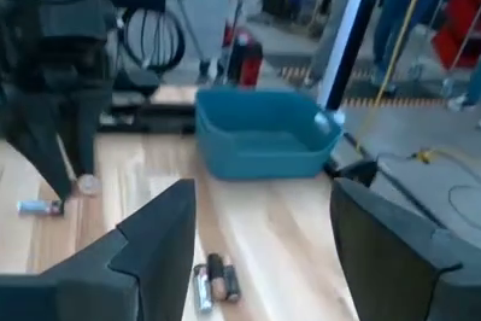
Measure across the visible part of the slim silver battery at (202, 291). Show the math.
Actual size ≈ 4.7 cm
Opposite edges: (198, 264), (205, 312)
Size in the image = √((205 - 198)² + (312 - 264)²) = 49 px
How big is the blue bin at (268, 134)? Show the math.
Actual size ≈ 20.8 cm
Opposite edges: (197, 133), (340, 133)
Size in the image = 340 - 197 = 143 px
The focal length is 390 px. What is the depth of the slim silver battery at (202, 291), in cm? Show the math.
Depth = focal length × actual size / size in the image = 390 × 4.7 / 49 = 37.4 cm
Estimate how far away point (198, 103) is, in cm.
55.5
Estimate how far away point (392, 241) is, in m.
0.071
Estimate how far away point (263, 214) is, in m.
0.494
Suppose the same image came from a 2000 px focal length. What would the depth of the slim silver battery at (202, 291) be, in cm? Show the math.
Depth = focal length × actual size / size in the image = 2000 × 4.7 / 49 = 191.8 cm
